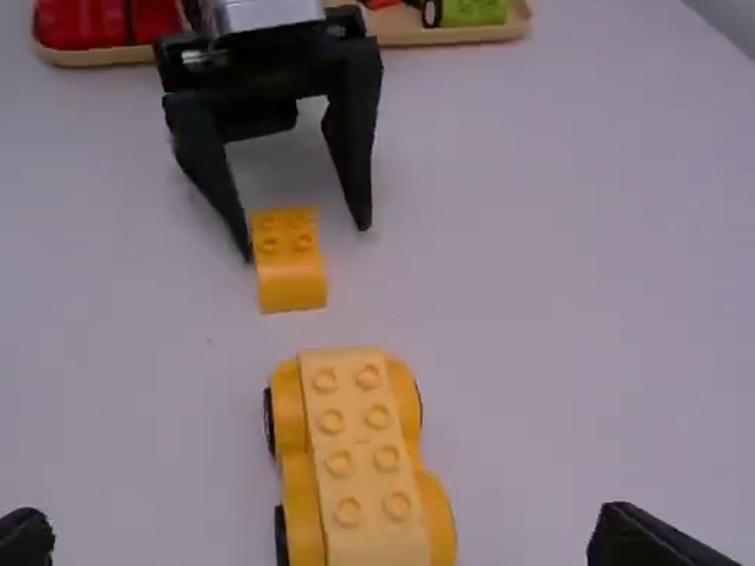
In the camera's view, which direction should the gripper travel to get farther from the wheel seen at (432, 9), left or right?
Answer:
Left.
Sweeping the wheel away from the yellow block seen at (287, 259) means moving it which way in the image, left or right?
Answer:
Right.
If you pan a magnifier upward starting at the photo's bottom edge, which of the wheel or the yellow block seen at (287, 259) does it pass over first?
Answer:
The yellow block.
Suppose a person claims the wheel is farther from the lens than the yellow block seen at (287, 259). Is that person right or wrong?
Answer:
Right.
